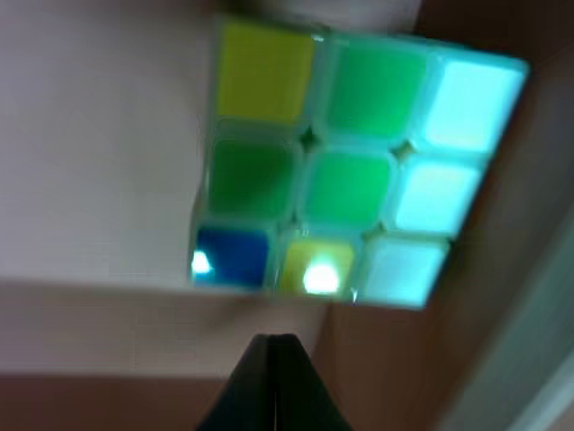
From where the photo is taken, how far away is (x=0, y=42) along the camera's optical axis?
0.11 meters

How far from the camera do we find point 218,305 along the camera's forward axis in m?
0.17

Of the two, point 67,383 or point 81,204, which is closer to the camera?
point 81,204

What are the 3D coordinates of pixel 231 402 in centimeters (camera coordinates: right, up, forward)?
(-0.9, -3.0, 6.1)

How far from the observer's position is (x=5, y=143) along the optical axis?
0.12 meters

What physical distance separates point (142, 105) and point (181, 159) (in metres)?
0.02

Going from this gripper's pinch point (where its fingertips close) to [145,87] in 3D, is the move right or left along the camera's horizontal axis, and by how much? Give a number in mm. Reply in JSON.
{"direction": "left", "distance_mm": 41}

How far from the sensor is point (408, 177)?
87 mm

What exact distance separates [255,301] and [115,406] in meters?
0.09

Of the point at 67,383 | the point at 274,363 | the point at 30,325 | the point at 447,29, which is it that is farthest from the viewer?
the point at 67,383

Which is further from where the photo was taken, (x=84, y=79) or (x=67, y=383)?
(x=67, y=383)

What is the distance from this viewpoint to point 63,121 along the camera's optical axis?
12.2 cm

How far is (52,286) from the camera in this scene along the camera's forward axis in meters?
0.15

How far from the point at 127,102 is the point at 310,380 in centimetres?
10.1

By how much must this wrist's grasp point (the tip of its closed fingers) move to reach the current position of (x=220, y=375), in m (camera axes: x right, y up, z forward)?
(-0.029, -0.047, 0.102)

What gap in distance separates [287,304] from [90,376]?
10.4 cm

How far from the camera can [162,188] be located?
0.14 m

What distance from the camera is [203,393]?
7.79 inches

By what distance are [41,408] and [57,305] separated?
5.9 cm

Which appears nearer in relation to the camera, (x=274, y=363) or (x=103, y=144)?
(x=274, y=363)

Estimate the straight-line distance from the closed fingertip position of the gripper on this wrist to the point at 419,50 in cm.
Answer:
7.5

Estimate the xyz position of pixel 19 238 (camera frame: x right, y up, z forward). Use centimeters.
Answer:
(-10.2, -0.9, 14.2)

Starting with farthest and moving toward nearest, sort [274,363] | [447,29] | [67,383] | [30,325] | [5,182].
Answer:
1. [67,383]
2. [30,325]
3. [5,182]
4. [447,29]
5. [274,363]

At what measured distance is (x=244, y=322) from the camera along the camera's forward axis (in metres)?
0.18

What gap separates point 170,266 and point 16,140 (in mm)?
71

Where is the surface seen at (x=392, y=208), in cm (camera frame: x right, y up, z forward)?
(2.4, 0.2, 9.1)

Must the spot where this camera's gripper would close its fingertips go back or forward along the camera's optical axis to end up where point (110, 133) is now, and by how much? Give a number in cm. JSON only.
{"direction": "forward", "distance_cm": 3.2}
